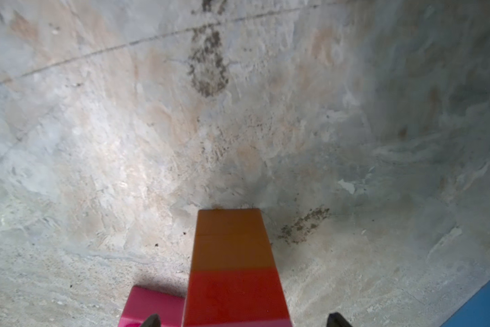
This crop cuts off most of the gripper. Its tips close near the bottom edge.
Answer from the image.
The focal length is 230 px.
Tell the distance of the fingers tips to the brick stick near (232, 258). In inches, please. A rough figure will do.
1 inch
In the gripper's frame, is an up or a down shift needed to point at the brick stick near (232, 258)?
up
